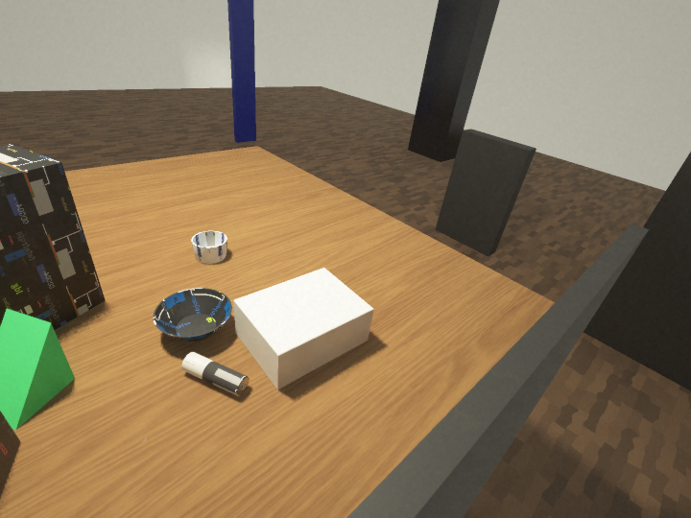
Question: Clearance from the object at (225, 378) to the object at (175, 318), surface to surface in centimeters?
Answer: around 1.5 cm

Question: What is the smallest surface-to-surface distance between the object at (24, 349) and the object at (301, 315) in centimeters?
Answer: around 16.4 cm

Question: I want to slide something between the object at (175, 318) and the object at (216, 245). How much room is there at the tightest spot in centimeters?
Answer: around 9.6 cm

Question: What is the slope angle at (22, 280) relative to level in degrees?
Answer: around 90 deg

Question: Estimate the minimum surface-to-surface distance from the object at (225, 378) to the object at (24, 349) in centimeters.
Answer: around 10.4 cm

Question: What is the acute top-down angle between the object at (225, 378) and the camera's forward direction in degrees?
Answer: around 72 deg

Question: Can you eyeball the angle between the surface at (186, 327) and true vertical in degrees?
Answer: around 90 deg

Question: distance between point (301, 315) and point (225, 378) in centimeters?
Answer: around 10.2 cm

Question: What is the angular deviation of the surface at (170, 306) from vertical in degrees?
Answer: around 34 deg

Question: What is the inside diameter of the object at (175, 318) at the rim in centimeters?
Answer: around 8.3 cm

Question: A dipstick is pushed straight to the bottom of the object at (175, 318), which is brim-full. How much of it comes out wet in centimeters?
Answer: around 2.6 cm

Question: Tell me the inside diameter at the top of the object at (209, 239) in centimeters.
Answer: around 4.8 cm

